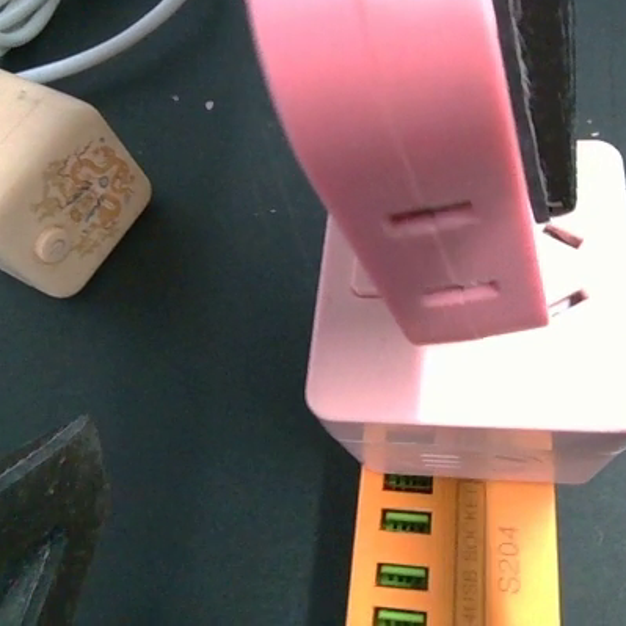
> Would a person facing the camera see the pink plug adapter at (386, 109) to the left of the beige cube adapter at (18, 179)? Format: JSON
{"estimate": "yes"}
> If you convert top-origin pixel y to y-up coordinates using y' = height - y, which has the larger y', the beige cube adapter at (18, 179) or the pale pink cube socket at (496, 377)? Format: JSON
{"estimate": "the beige cube adapter"}
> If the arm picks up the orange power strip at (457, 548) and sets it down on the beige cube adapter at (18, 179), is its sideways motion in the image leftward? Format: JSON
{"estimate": "yes"}
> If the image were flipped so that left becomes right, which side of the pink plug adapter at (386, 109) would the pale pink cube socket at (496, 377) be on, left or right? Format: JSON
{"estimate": "left"}
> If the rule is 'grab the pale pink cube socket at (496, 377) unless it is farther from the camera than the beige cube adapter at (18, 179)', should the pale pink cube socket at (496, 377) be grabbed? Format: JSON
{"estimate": "yes"}
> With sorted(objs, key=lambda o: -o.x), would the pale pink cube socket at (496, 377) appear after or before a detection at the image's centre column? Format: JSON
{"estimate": "before"}
